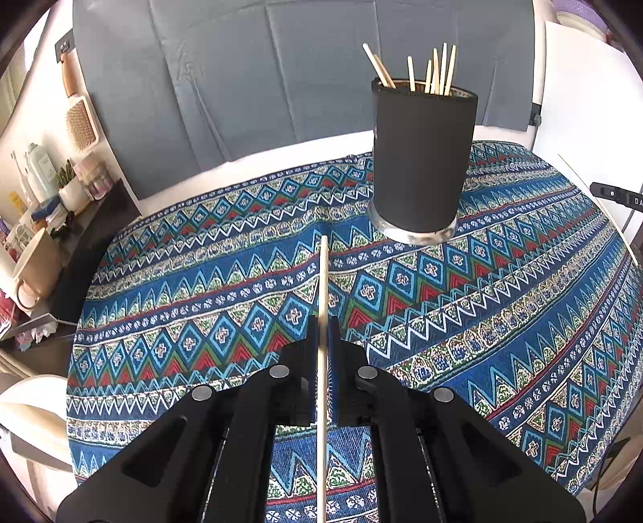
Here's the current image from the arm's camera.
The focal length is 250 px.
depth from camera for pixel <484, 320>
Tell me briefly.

The distance from the camera to pixel <484, 320> is 0.192 metres.

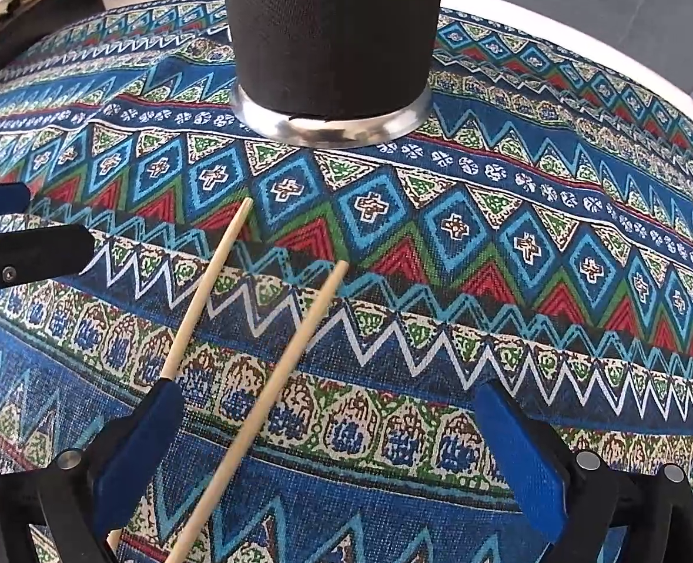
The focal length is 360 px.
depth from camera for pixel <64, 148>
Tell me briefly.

The distance from the camera to pixel <64, 148> is 0.167 metres.

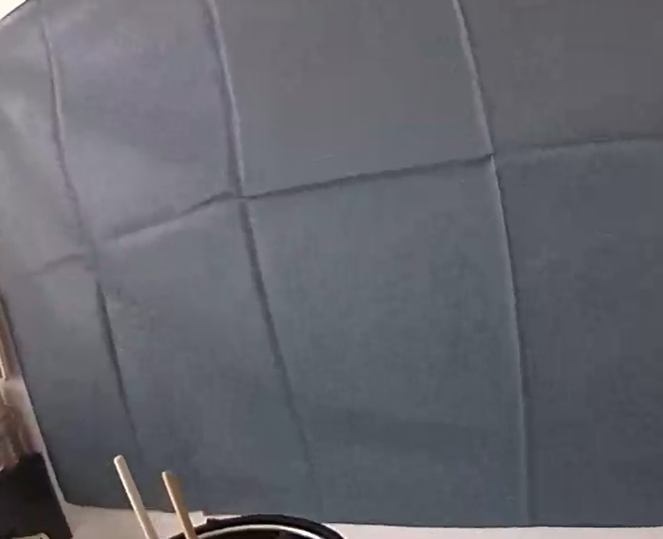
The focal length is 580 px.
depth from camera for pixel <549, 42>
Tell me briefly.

The distance from the camera to pixel <549, 42> is 0.382 metres.

